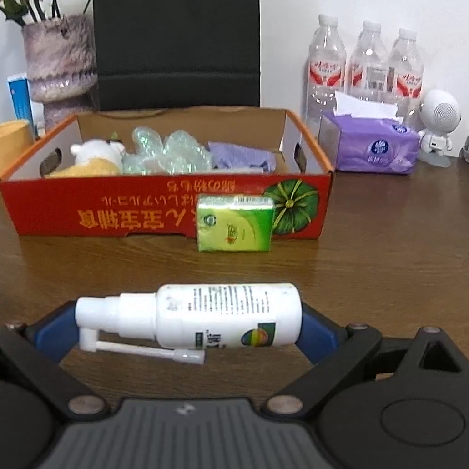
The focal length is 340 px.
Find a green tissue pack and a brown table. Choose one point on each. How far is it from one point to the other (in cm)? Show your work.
Green tissue pack: at (235, 229), depth ≈ 28.7 cm
Brown table: at (391, 262), depth ≈ 27.7 cm
Difference in the image plane ≈ 15.5 cm
Depth difference = 28.7 - 27.7 = 1.0 cm
Straight-line distance = sqrt(difference in the image plane^2 + depth difference^2) = sqrt(15.5^2 + 1.0^2) = 15.5 cm
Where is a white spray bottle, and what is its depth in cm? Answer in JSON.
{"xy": [209, 316], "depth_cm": 11.9}
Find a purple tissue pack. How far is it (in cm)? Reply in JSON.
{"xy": [367, 147], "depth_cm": 41.2}
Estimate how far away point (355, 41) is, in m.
0.465
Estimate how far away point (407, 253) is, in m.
0.284
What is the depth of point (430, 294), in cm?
23.6
